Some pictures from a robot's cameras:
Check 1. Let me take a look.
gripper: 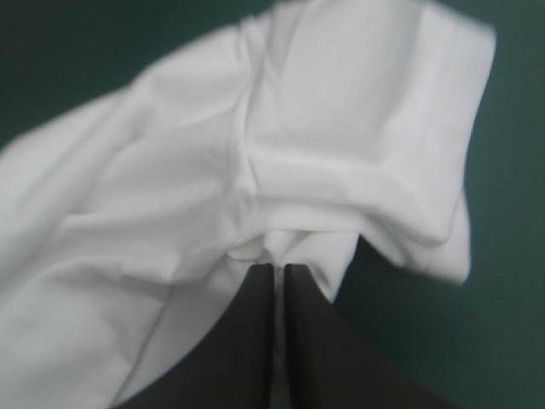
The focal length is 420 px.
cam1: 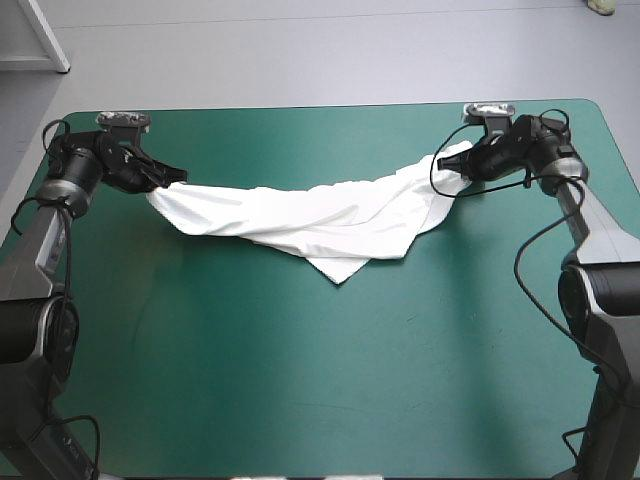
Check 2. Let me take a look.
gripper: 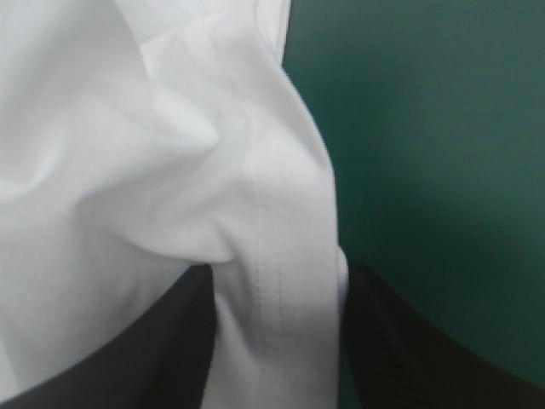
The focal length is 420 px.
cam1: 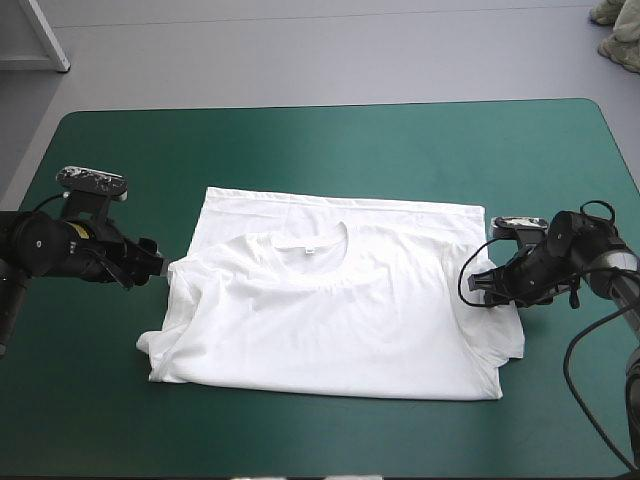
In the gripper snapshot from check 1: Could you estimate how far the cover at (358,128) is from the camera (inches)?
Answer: 6.9 inches.
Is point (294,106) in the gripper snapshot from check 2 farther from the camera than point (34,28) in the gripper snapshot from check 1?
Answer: No.
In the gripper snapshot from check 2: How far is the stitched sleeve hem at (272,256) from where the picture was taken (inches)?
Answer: 4.6 inches.
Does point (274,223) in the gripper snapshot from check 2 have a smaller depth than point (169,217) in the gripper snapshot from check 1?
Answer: Yes.
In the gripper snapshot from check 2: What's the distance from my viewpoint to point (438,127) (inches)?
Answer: 4.5 inches.
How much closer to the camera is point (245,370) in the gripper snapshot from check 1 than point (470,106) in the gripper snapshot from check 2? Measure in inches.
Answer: 1.7 inches.
